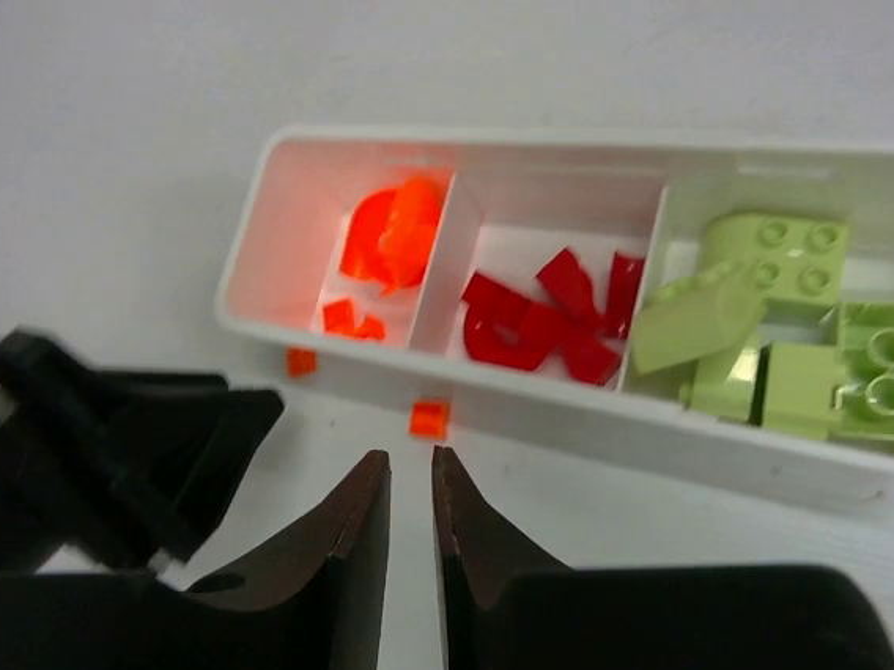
- the tiny orange brick at pixel (x=427, y=420) lateral offset from jaws: right: 3 mm
- the tiny orange brick at pixel (x=427, y=420) approach depth from the fingertips: 87 mm
